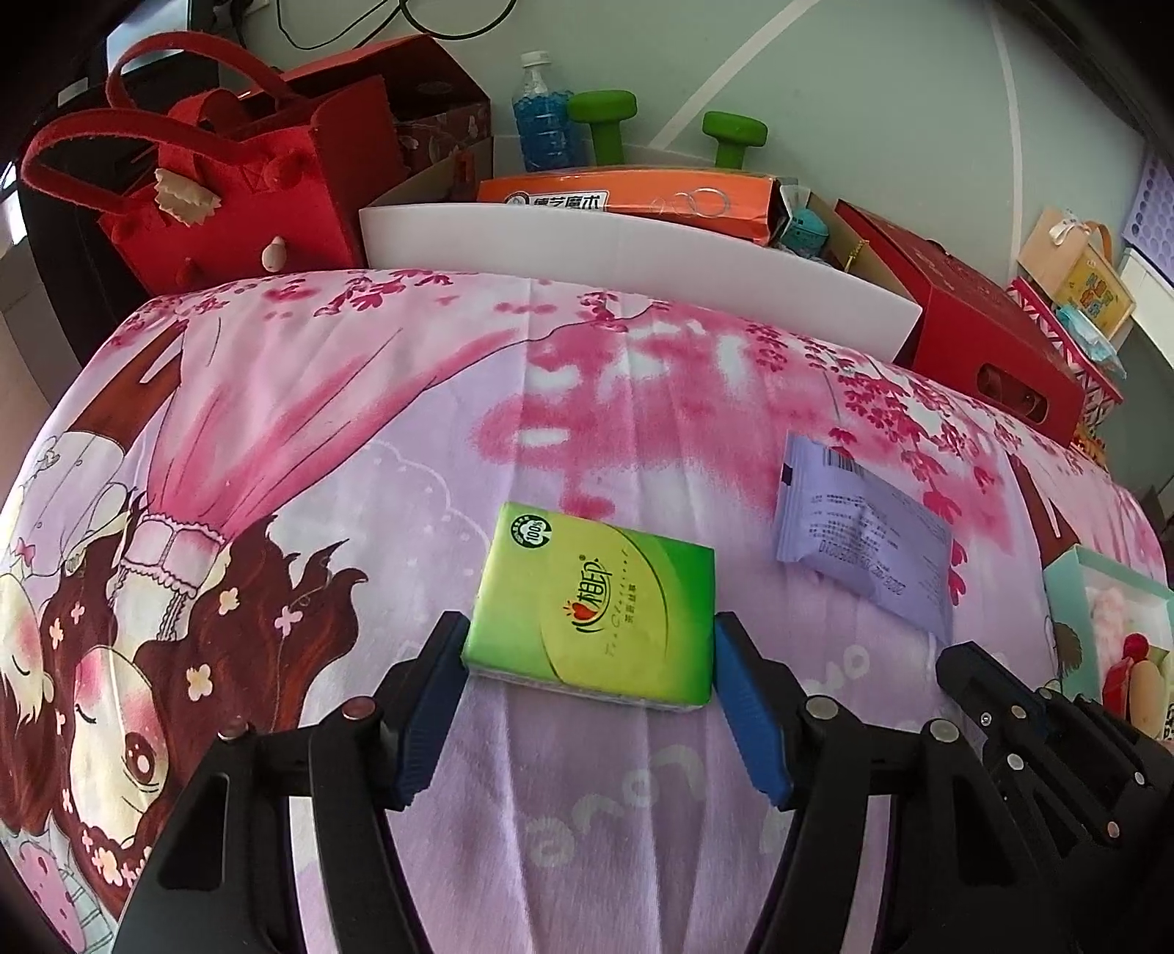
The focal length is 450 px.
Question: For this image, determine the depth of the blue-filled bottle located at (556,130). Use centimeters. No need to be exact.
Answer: I'd estimate 36 centimeters.

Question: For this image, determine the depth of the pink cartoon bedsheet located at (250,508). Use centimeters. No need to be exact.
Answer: I'd estimate 14 centimeters.

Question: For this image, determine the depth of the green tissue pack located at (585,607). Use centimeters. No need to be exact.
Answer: I'd estimate 11 centimeters.

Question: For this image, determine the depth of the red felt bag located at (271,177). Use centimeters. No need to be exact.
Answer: I'd estimate 17 centimeters.

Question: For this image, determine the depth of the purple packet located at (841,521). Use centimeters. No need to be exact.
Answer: I'd estimate 14 centimeters.

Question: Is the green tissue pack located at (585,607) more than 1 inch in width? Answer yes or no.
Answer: yes

